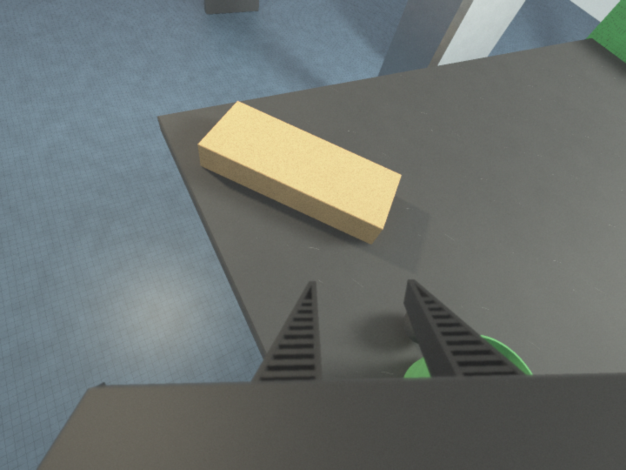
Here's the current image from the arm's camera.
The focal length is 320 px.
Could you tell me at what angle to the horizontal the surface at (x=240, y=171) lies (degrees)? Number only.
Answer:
90
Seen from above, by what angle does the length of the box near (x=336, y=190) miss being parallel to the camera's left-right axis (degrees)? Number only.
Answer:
22
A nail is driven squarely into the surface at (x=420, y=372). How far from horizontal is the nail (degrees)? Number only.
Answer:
4
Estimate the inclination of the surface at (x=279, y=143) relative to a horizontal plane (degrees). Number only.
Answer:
0
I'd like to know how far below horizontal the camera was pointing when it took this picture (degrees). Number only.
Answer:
58
